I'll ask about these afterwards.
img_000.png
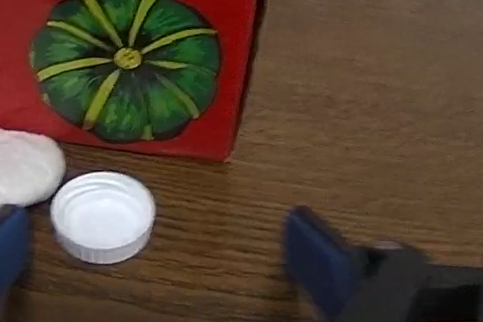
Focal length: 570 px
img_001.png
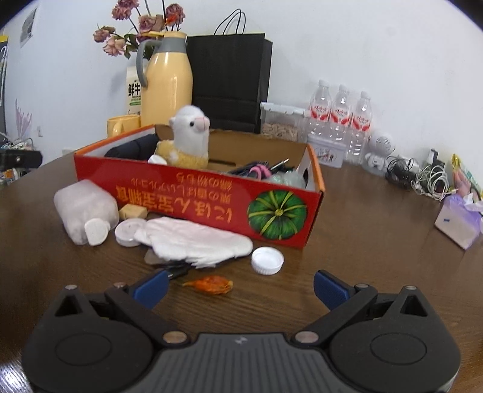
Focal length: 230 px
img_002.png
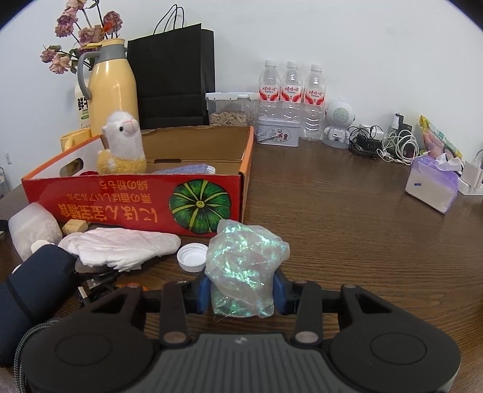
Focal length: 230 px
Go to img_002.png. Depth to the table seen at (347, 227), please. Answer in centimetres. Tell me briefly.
Somewhere near 24.8 cm.
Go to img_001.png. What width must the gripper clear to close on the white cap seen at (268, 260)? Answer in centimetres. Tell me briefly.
Around 3.2 cm across.
